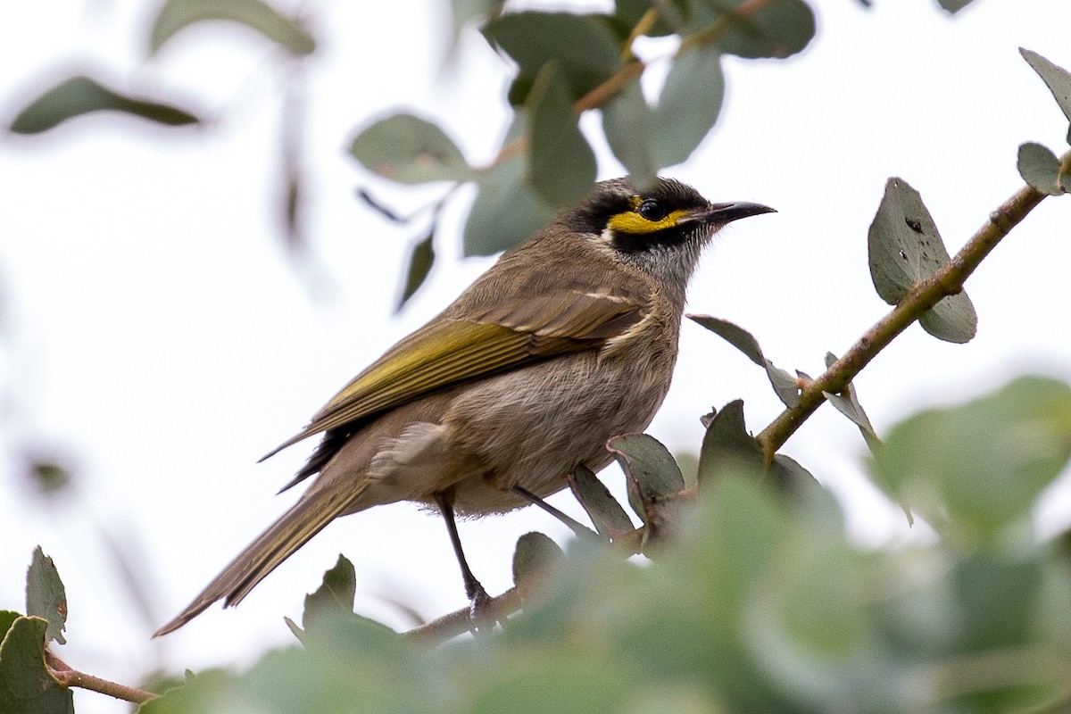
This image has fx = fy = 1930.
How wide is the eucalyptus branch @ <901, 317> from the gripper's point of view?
0.5cm
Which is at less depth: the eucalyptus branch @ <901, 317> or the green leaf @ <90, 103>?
The green leaf
